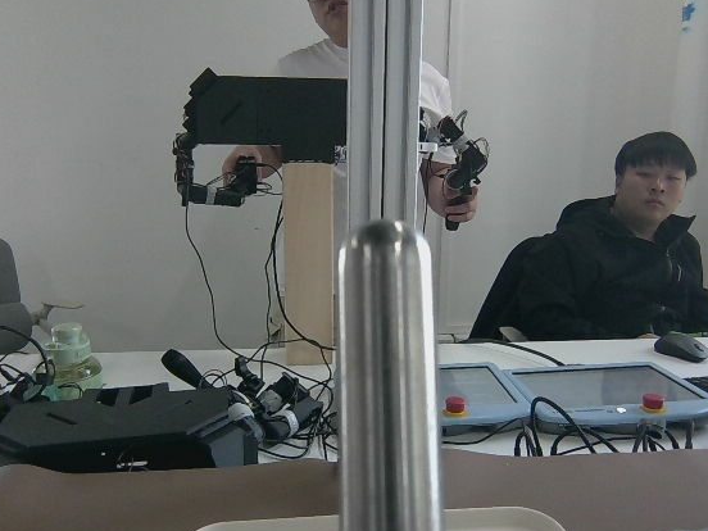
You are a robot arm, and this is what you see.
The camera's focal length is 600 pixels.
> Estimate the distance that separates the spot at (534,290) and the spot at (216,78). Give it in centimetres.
Approximately 106.7 cm.
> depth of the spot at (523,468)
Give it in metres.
Approximately 0.592 m.
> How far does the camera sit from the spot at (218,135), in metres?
Approximately 1.088 m.
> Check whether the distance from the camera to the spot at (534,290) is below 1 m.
No.
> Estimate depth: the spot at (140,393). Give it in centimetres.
Approximately 74.4 cm.
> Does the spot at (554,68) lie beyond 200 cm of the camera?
Yes.
